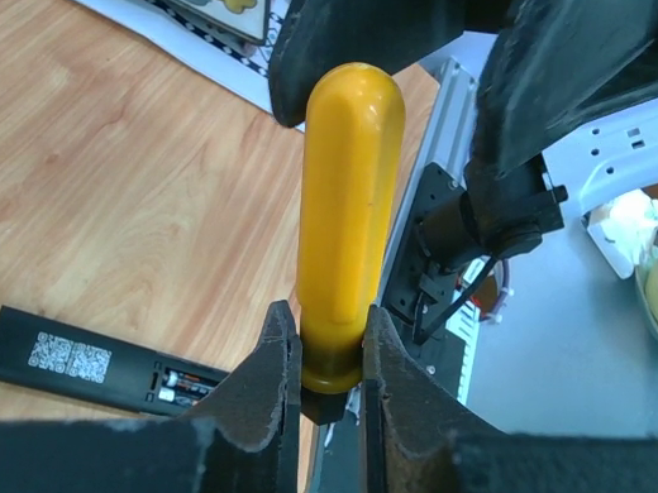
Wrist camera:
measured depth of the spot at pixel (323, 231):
4.0 inches
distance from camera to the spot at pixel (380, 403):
3.3 inches
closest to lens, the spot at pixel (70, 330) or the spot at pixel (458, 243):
the spot at pixel (70, 330)
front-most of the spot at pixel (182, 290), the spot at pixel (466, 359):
the spot at pixel (182, 290)
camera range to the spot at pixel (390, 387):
3.6 inches
